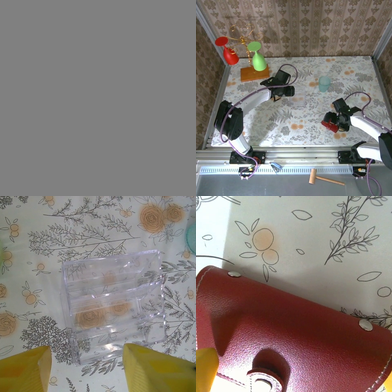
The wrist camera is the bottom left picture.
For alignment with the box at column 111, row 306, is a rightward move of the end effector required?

Yes

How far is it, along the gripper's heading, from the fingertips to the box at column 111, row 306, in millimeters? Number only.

117

